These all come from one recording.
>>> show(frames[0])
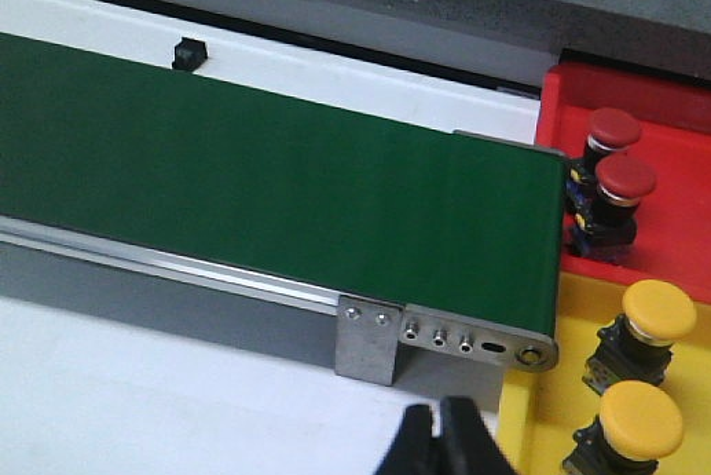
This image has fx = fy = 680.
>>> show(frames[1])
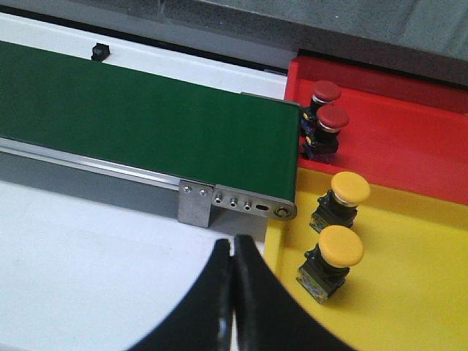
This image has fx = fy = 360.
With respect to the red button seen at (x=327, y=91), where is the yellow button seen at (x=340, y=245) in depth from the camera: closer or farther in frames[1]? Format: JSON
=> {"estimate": "closer"}
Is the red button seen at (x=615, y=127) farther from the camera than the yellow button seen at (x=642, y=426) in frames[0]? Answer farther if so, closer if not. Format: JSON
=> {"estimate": "farther"}
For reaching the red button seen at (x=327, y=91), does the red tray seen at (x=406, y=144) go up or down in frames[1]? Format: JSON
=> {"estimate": "up"}
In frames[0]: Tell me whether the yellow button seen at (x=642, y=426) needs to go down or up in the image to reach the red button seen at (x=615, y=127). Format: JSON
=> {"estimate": "up"}
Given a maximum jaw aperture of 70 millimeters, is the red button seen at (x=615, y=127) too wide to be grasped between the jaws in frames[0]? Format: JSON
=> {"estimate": false}
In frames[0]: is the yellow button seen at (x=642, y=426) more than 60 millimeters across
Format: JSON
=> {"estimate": false}
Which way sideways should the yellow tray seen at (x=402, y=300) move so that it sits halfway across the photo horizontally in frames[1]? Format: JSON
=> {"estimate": "left"}
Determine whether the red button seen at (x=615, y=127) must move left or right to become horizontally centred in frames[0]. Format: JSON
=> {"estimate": "left"}
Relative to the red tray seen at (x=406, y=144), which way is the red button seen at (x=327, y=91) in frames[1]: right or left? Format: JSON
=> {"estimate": "left"}
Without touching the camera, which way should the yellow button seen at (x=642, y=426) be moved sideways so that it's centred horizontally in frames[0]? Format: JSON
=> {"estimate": "left"}
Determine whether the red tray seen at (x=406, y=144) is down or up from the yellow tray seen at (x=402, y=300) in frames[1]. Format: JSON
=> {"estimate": "up"}
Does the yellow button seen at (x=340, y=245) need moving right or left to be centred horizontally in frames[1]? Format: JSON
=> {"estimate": "left"}
